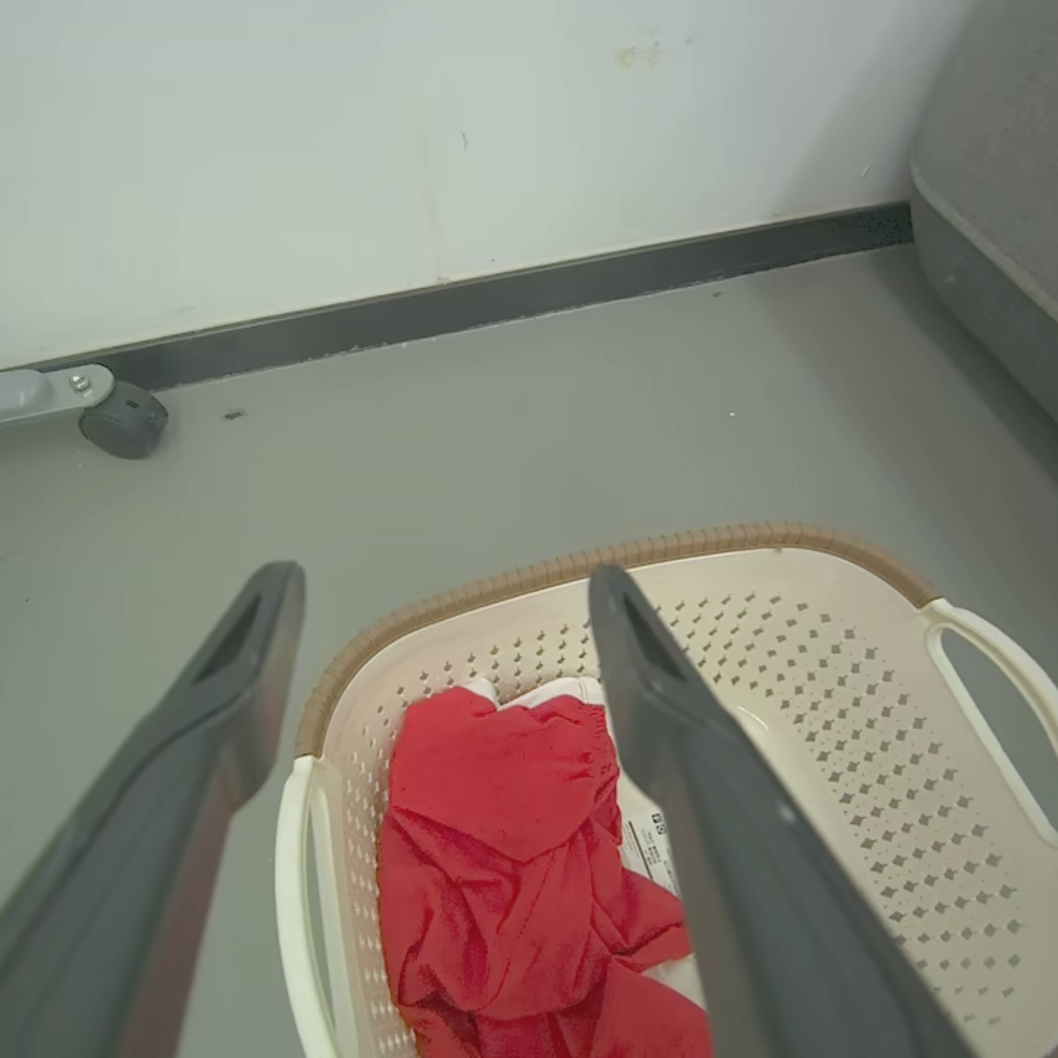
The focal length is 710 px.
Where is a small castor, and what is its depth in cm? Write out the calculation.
Location: (125, 423)
Endpoints: (101, 448), (153, 396)
Size in the image = √((153 − 101)² + (448 − 396)²) = 74 px
True size ≈ 5.9 cm
Depth = focal length × true size / size in the image = 710 × 5.9 / 74 = 56.6 cm
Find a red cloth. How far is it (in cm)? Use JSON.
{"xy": [525, 923], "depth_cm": 33.6}
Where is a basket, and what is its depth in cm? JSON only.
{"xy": [811, 626], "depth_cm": 36.3}
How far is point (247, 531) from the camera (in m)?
0.53
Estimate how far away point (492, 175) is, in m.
0.53
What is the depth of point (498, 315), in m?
0.63
